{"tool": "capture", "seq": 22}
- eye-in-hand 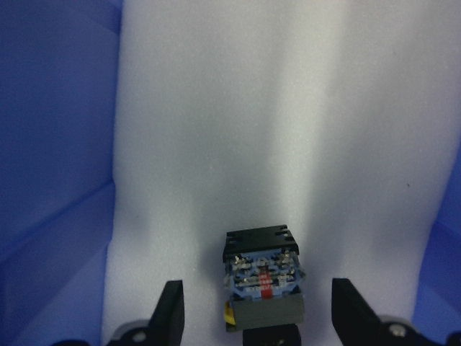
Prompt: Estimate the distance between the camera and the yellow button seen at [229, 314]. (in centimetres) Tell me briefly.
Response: Close to 16.2cm.

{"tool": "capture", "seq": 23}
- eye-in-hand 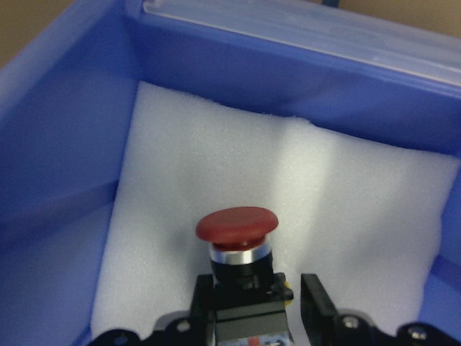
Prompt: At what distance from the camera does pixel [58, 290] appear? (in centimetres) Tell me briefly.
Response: Roughly 14.0cm.

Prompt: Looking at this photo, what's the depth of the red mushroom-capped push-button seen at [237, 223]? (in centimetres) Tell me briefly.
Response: About 14.8cm from the camera.

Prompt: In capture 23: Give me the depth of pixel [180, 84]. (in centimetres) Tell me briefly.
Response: Pixel [180, 84] sits about 16.8cm away.

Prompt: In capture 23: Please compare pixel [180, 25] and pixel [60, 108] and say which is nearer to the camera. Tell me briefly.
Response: It's pixel [60, 108].

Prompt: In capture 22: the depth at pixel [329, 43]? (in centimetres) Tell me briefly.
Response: 16.1cm.

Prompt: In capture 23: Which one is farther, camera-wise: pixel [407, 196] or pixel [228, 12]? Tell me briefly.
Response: Pixel [407, 196] is the more distant one.

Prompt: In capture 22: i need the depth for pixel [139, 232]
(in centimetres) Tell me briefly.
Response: It's roughly 18.1cm from the lens.

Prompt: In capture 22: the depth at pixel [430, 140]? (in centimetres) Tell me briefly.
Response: About 17.0cm.

